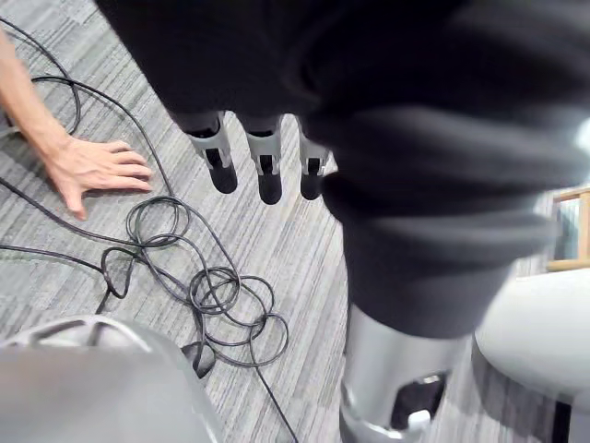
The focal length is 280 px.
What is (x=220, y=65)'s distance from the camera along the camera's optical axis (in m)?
0.07

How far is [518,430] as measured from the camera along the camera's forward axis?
3.270 feet

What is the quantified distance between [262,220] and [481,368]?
90.7cm

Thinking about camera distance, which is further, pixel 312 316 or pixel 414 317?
pixel 312 316

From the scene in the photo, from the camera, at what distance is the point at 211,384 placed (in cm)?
55.5

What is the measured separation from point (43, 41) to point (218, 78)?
25.59 inches

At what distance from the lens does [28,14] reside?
461mm

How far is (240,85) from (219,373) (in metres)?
0.60

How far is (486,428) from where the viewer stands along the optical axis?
0.93 meters

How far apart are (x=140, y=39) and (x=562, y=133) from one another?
8.6cm

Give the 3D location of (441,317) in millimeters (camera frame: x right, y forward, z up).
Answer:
(32, 66, -20)

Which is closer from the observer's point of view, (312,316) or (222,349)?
(222,349)

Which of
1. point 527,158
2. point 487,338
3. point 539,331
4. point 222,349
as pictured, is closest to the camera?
point 527,158

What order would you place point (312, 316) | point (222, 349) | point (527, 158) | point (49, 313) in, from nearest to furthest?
1. point (527, 158)
2. point (49, 313)
3. point (222, 349)
4. point (312, 316)

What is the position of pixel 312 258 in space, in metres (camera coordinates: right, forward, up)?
(0.017, 0.667, -0.066)

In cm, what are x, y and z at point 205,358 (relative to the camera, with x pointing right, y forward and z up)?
(-18.7, 52.4, -23.8)

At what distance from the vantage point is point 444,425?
33.46 inches

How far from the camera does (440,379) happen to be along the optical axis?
0.09 m

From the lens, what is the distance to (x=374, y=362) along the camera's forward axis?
0.08m

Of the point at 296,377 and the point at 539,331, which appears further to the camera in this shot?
the point at 539,331

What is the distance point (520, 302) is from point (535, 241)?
3.364ft

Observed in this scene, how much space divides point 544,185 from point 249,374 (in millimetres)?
638

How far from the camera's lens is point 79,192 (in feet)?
1.46
